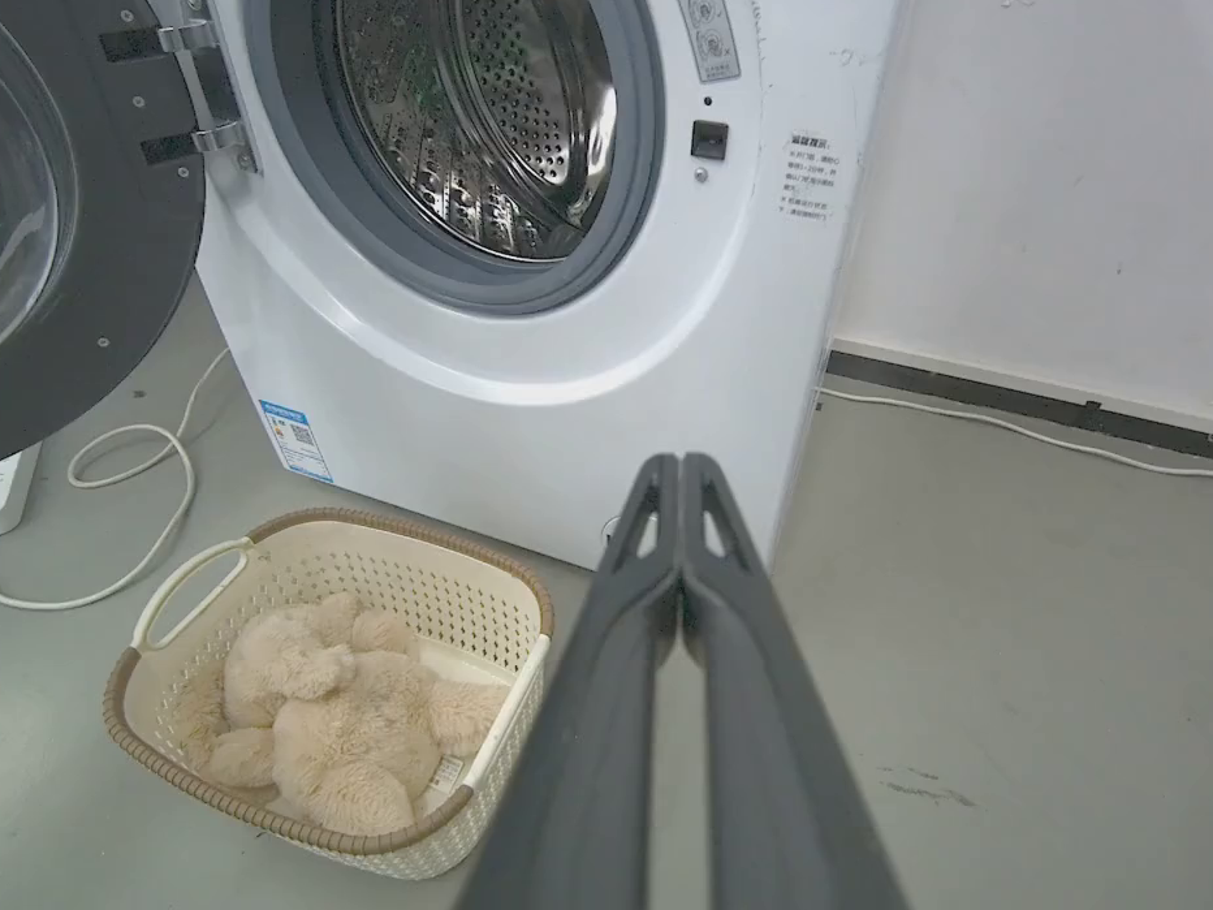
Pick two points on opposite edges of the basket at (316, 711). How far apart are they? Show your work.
True size ≈ 25.3 cm
Endpoints: (266, 830), (397, 521)
Size in the image = √((397 − 266)² + (830 − 521)²) = 336 px
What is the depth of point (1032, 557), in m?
0.768
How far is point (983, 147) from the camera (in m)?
0.787
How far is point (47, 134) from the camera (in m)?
0.387
